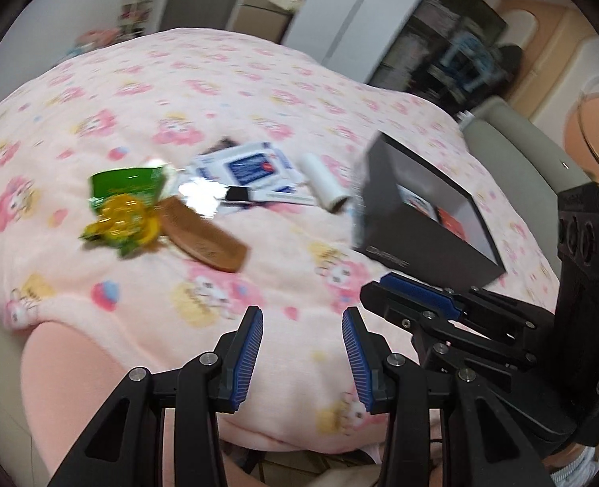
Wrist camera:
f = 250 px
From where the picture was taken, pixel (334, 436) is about 188 millimetres away.
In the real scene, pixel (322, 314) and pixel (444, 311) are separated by 154 millimetres, point to point.
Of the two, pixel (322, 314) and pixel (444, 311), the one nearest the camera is pixel (444, 311).
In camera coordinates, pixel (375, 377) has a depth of 72 millimetres.
